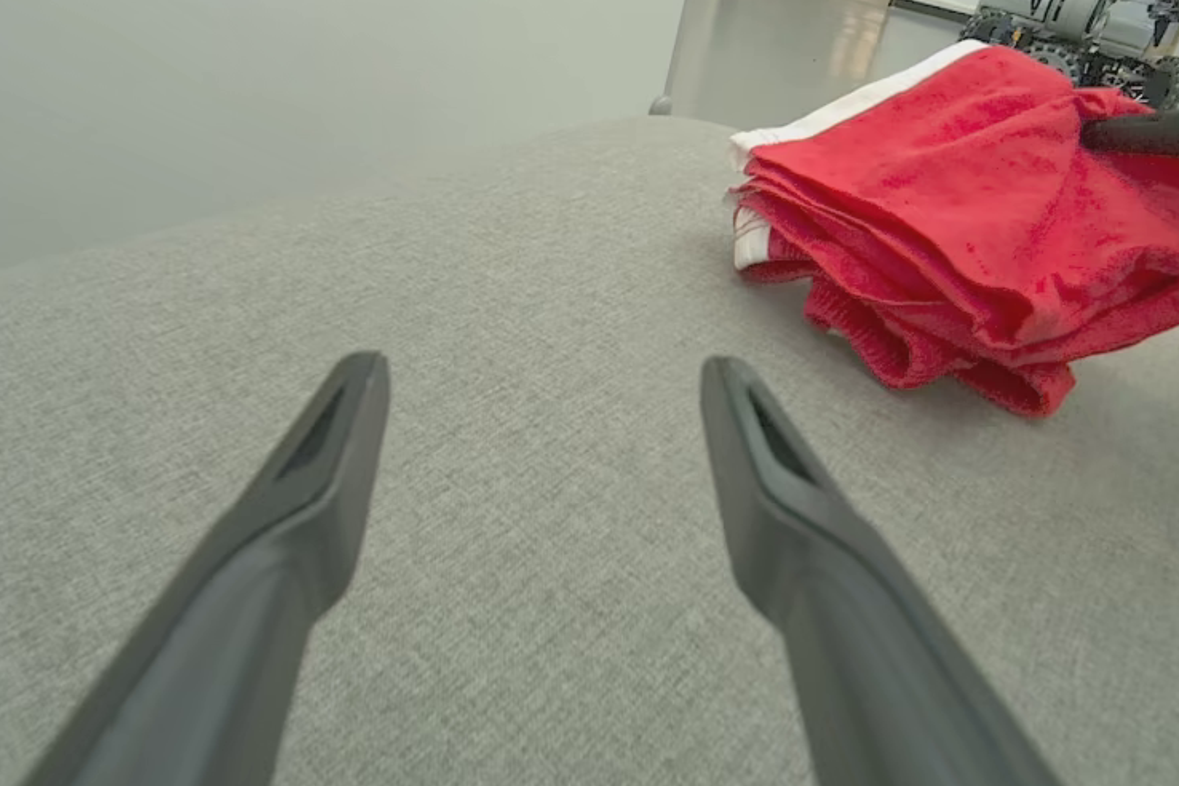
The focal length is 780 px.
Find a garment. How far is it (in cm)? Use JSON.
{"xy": [999, 248], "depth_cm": 25.9}
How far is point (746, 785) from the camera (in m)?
0.154
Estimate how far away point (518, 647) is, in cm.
17.2
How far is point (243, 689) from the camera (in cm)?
6.4
